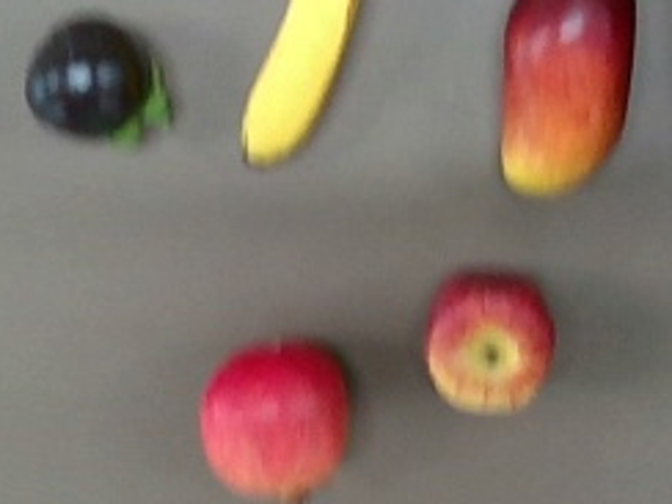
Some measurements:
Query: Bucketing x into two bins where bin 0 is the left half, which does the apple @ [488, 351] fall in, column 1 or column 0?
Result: column 1
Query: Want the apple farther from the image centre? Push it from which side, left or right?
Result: left
